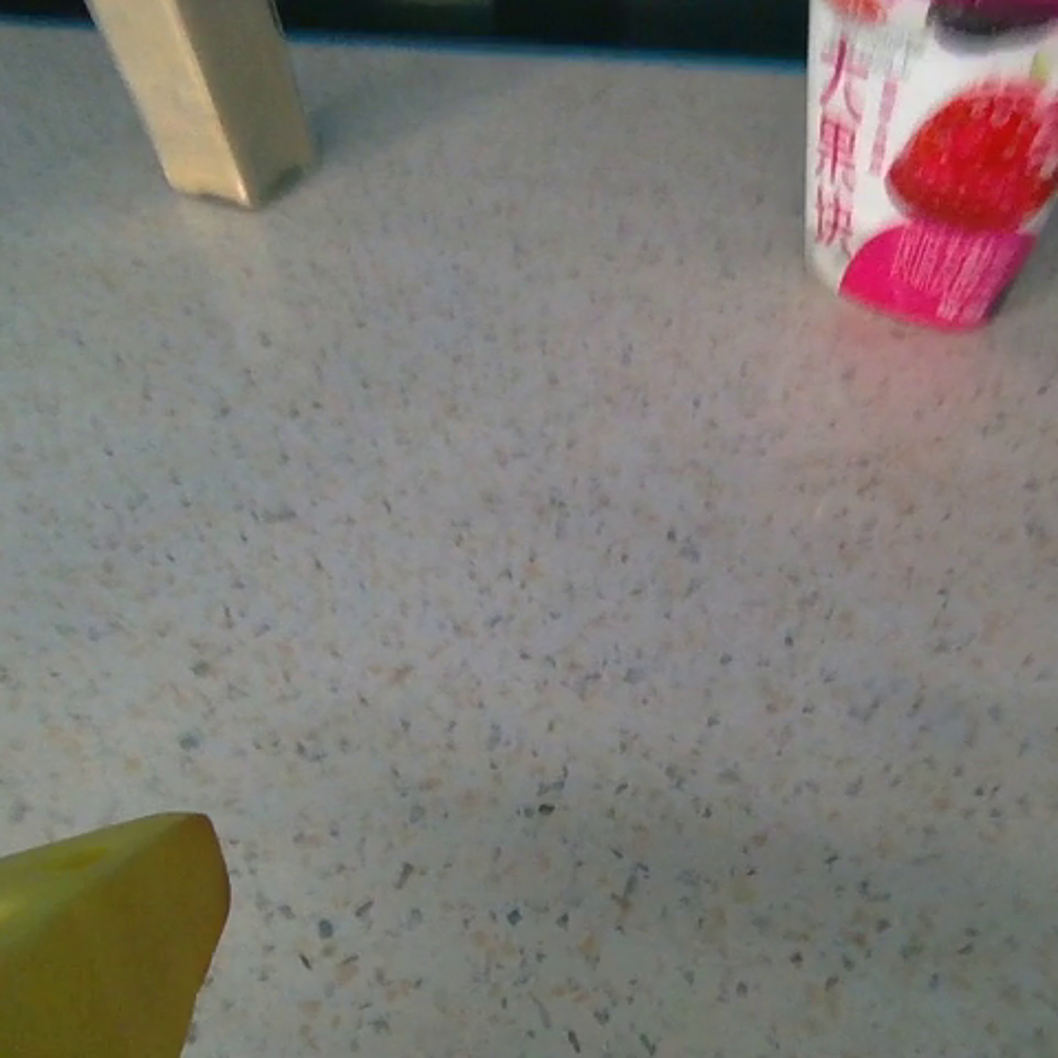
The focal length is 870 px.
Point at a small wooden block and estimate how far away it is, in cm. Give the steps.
Location: (203, 100)
Edge pixels: (141, 118), (287, 51)
Size in pixels = sqrt((287 - 141)^2 + (118 - 51)^2) = 161 px
Real size ≈ 5.5 cm
Depth = focal length * real size / size in pixels = 870 * 5.5 / 161 = 29.7 cm
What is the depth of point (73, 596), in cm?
19.6
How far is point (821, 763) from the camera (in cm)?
16.9
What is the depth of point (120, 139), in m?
0.34
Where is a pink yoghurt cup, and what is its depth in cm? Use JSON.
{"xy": [944, 166], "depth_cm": 21.7}
